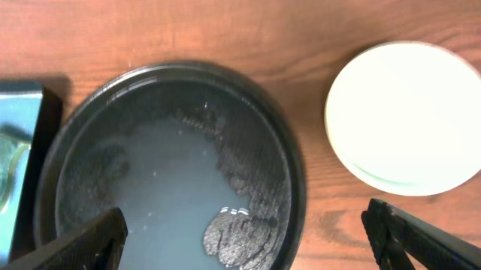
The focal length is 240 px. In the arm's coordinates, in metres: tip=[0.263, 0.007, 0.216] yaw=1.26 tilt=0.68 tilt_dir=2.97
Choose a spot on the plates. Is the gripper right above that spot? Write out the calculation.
Plates: at (406, 112)
Going straight down, the gripper lands at: (257, 202)
Gap right in the image ≈ 0.195 m
Gap up in the image ≈ 0.114 m
Image right, in the arm's axes = (cos(yaw), sin(yaw)) = (cos(1.26), sin(1.26)) = (0.306, 0.952)
Image up, in the arm's axes = (-sin(yaw), cos(yaw)) = (-0.952, 0.306)
Move = gap right × image right + gap up × image up = 0.195 × (0.306, 0.952) + 0.114 × (-0.952, 0.306) = (-0.049, 0.221) m
Goal = tip + move = (0.263, 0.007) + (-0.049, 0.221) = (0.214, 0.228) m
Length of the move = √((-0.049)² + 0.221²) = 0.226 m
Lined up (within 0.02 m)? 0.226 ≥ 0.02, so no
